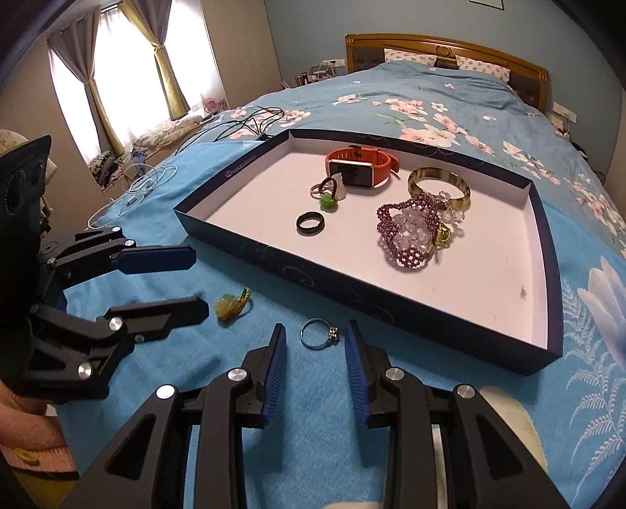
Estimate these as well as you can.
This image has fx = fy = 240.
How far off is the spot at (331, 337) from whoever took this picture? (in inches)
5.0
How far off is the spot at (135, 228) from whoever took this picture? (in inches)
9.7
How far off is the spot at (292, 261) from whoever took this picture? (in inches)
5.2
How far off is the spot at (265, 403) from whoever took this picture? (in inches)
2.7
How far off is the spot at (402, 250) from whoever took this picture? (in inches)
6.0
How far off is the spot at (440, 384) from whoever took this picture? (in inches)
4.0
